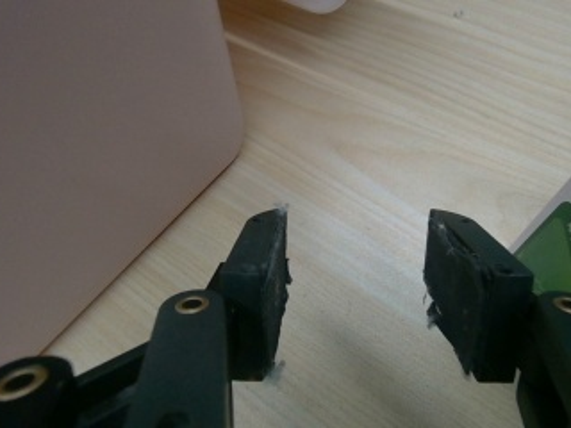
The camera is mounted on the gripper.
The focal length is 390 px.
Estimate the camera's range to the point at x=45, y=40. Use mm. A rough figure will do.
94 mm
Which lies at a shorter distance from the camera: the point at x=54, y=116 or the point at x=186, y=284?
the point at x=54, y=116
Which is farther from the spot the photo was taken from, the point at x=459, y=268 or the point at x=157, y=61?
the point at x=157, y=61
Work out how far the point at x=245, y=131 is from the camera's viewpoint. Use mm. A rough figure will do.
191 mm
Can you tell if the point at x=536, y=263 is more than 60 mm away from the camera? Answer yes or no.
yes
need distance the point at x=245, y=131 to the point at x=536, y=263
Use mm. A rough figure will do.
136 mm
